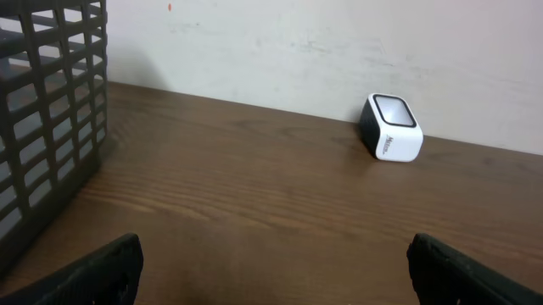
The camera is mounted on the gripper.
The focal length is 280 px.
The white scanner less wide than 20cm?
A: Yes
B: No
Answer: A
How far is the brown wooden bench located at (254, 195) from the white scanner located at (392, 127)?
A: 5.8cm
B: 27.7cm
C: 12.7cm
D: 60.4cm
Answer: B
